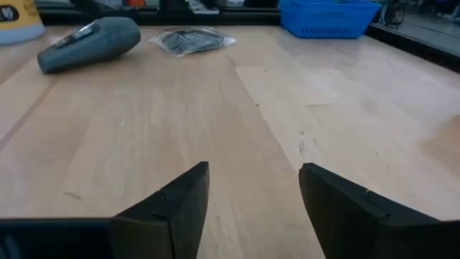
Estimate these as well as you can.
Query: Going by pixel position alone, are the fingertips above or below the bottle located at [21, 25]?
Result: Below.
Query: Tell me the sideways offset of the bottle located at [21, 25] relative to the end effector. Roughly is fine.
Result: 29 centimeters left.
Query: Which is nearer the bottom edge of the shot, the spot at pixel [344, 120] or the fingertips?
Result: The fingertips.
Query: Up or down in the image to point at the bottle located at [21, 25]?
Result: Up.
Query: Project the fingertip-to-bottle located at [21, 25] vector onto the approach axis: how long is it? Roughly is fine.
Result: 24 centimeters.
